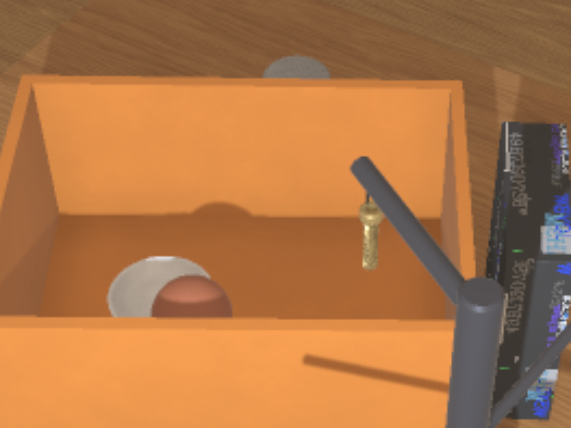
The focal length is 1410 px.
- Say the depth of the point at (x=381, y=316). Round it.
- roughly 4 feet
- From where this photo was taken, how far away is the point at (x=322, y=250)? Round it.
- roughly 4 feet
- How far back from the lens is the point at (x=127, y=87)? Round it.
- roughly 4 feet
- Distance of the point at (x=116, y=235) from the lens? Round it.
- roughly 5 feet
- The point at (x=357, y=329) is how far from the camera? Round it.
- roughly 4 feet
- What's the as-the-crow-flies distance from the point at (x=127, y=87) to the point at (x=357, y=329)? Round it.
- roughly 1 foot
